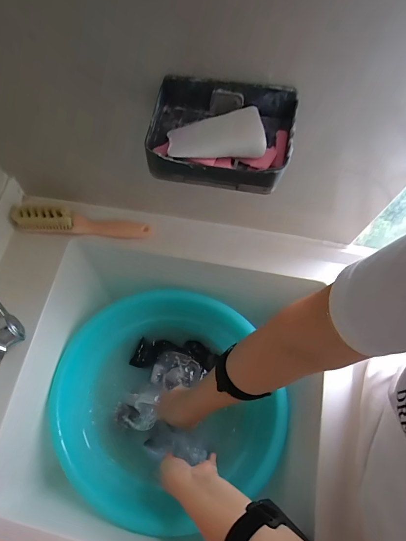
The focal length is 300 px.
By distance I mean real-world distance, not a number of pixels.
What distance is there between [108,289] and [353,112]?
1.516ft

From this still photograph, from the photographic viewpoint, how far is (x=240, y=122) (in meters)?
0.32

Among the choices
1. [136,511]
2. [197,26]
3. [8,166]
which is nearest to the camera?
[197,26]

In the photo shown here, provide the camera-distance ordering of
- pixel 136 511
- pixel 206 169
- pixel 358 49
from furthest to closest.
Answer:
1. pixel 136 511
2. pixel 358 49
3. pixel 206 169

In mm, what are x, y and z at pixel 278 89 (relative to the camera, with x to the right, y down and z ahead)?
(63, -156, 321)

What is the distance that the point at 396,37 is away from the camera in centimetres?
33.9

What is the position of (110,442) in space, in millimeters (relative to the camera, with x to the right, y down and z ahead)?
(-170, 315, 479)

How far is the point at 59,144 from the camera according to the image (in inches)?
18.20

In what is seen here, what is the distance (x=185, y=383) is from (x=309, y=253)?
0.31 metres

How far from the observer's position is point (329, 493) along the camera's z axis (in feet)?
1.09

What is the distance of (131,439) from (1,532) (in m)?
0.25

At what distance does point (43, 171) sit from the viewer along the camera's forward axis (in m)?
0.50

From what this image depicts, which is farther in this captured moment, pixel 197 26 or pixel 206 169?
pixel 206 169

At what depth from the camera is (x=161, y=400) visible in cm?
49.6

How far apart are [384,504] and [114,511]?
0.34 m

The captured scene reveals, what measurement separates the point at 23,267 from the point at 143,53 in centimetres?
43.2

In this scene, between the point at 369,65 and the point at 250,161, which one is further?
the point at 369,65

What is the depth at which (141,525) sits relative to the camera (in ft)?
1.18

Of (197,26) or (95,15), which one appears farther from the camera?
(95,15)

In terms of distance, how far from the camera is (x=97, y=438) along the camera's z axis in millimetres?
469

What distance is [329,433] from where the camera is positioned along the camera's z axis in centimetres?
36.2

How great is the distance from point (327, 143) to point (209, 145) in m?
0.25

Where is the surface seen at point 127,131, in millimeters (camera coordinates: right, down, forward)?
(-101, -171, 414)
